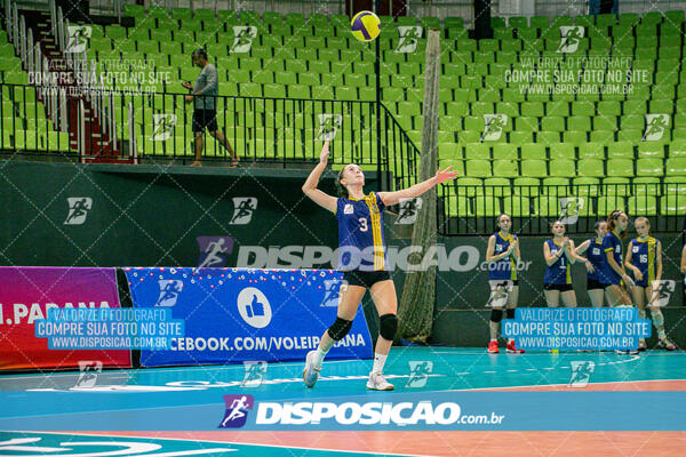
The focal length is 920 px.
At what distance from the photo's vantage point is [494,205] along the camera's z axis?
16.9m

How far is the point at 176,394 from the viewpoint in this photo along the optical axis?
8453 millimetres

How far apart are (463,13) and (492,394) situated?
19552 mm

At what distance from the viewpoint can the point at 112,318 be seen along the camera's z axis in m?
11.4

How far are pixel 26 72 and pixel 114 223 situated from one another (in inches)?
180

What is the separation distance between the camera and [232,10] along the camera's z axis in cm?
2398

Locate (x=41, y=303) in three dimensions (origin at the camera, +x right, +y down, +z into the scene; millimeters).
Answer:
(-3637, 904, 11094)

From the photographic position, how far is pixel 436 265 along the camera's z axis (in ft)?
50.5

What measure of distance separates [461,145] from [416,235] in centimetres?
411

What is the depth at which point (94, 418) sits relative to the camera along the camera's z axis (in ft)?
22.2

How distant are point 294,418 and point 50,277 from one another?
5.57 m

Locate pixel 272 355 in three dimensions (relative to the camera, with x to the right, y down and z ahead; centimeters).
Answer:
(-94, 171, 1230)

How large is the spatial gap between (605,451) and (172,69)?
1529cm

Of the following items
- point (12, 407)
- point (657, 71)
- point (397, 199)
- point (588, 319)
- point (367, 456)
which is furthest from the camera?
point (657, 71)

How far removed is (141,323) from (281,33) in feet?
40.2

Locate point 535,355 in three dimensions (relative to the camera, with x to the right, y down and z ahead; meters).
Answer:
(2.88, 1.91, 13.73)

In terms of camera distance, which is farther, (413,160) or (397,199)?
(413,160)

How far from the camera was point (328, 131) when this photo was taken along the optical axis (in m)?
17.0

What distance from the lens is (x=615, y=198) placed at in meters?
16.7

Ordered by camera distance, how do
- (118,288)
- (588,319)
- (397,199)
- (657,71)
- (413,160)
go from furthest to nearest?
(657,71) > (413,160) > (588,319) > (118,288) > (397,199)

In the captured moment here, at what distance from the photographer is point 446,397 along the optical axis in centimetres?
798

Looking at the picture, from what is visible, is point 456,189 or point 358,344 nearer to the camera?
point 358,344

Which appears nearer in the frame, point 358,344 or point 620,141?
point 358,344
